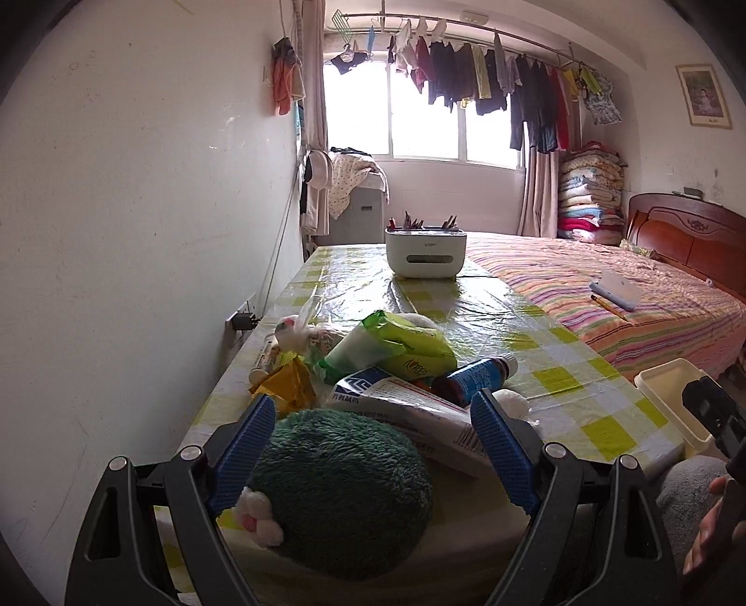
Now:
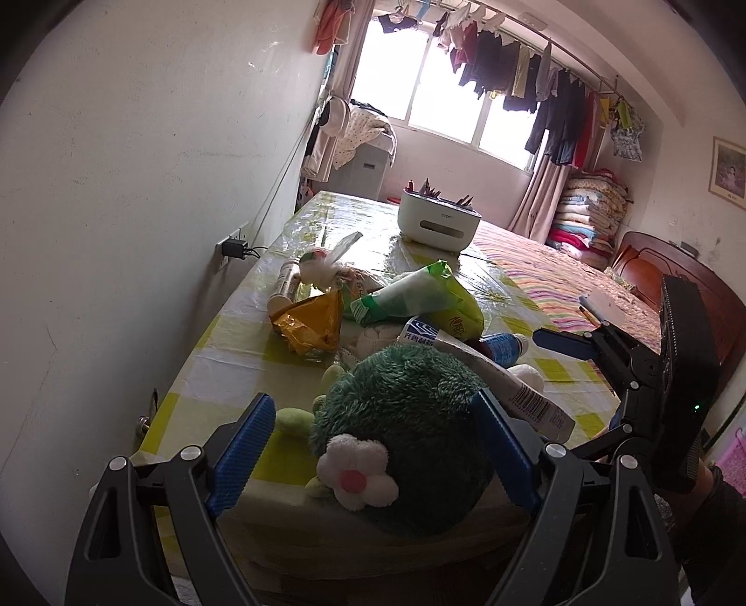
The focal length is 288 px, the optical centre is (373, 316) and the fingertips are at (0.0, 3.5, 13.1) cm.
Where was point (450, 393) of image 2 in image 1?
[330, 452]
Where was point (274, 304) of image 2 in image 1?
[253, 378]
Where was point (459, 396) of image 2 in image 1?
[340, 455]
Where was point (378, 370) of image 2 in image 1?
[272, 435]
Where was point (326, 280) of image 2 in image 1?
[300, 345]
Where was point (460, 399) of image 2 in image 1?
[340, 457]
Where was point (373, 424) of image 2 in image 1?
[259, 479]
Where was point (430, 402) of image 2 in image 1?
[306, 461]
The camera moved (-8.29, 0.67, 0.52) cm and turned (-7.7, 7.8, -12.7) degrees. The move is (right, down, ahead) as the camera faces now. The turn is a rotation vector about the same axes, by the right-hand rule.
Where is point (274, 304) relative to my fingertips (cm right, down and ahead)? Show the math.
Same point in image 1: (253, 378)
Lens distortion: too large to triangulate
Depth by eye ≈ 28.6 cm
Right of the camera ≈ -10.3 cm
Down from the camera ≈ -1.3 cm
Offset = (right, down, depth) − fingertips = (-10.3, -1.3, 28.6) − (0.0, 3.5, 13.1) = (-10.3, -4.8, 15.5) cm
Would the fingertips close on that exact spot? no
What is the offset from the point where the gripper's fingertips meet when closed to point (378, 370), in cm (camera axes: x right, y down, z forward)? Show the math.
Same point in image 1: (272, 435)
Lens distortion: too large to triangulate
Depth by eye ≈ 12.5 cm
Right of the camera = (x − centre x) × depth ÷ focal length = (378 − 373) × 12.5 ÷ 288 = 0.2 cm
Down from the camera = (y − centre y) × depth ÷ focal length = (370 − 316) × 12.5 ÷ 288 = 2.3 cm
Offset = (right, down, depth) − fingertips = (0.2, 2.3, 12.5) − (0.0, 3.5, 13.1) = (0.2, -1.2, -0.6) cm
Would the fingertips close on that exact spot? maybe
